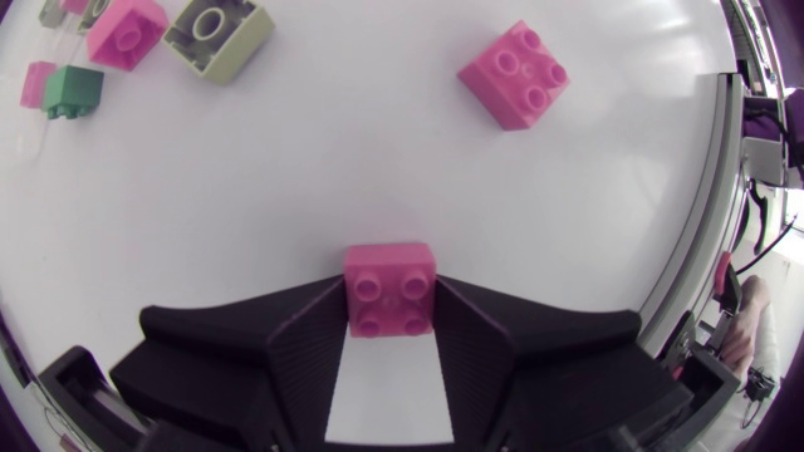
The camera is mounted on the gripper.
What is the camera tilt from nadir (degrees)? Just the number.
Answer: 17
